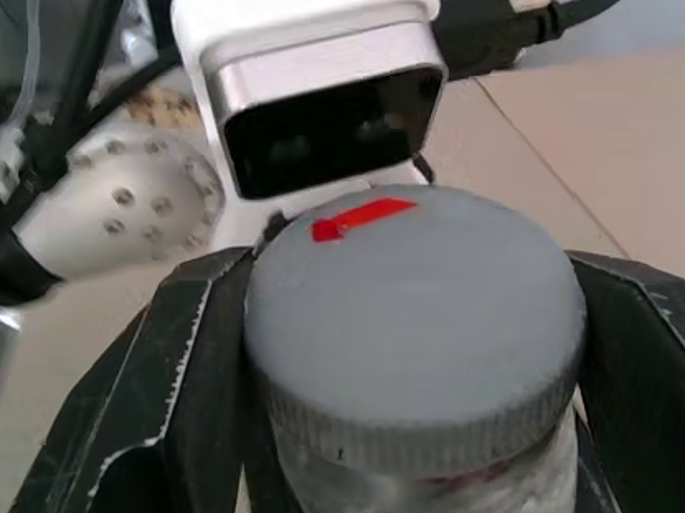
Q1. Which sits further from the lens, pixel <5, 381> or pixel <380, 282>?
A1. pixel <5, 381>

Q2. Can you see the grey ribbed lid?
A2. yep

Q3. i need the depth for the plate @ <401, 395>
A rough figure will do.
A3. not visible

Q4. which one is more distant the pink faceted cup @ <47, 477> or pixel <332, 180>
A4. not in view

